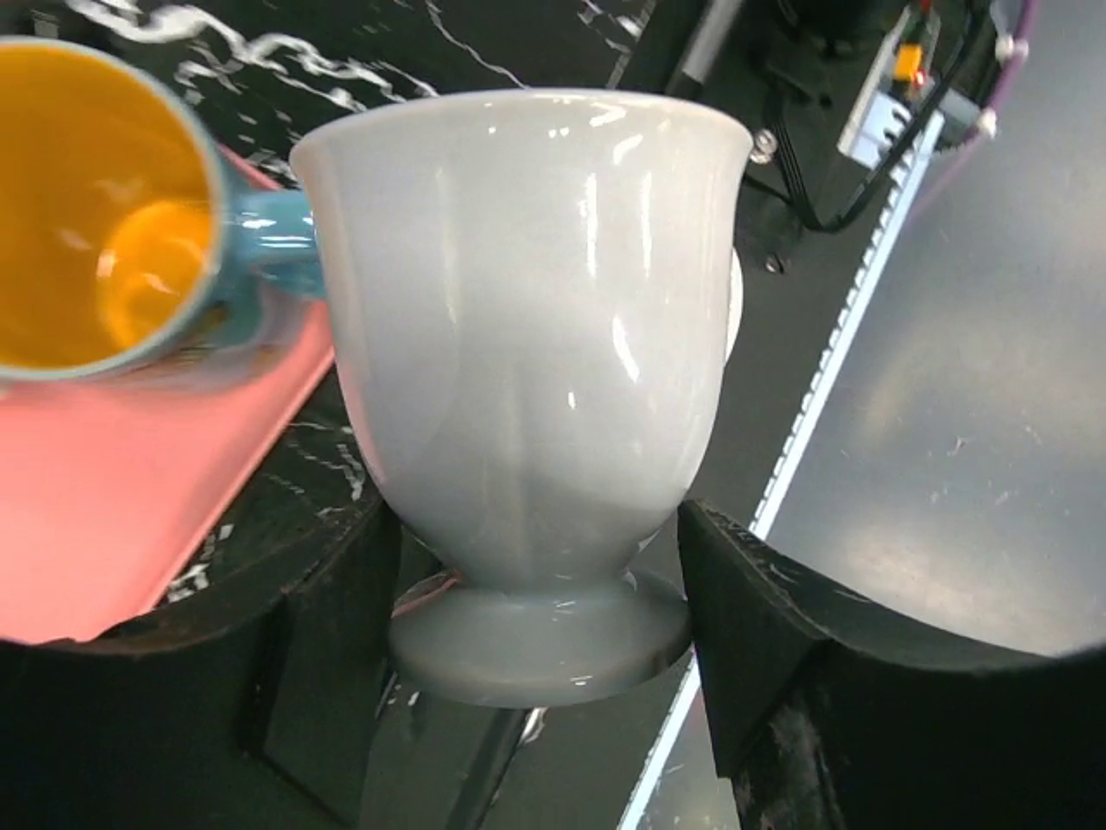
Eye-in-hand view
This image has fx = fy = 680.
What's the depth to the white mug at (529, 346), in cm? 9.5 cm
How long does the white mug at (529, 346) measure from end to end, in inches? 3.8 in
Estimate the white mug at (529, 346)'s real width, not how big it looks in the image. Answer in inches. 2.5 in
